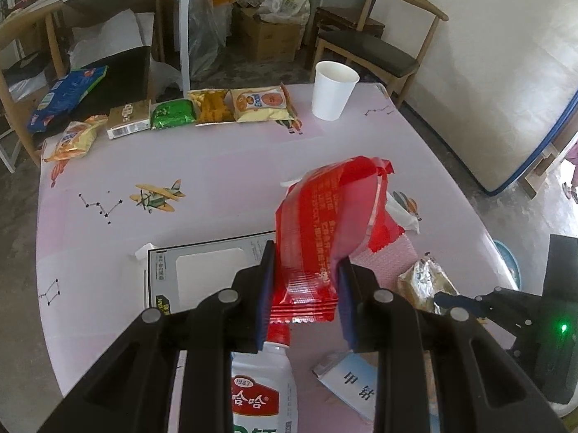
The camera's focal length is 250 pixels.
A grasp on the cup at (336, 79) requires a jaw opening of about 6.0 centimetres.
The distance between the camera and the snack bag at (253, 103) comes out to 37.3 centimetres.
The bottle at (274, 394) and the cup at (336, 79) differ in depth, and the closer of them is the bottle.
Width-wise, the snack bag at (253, 103) comes in at 8.3 centimetres.
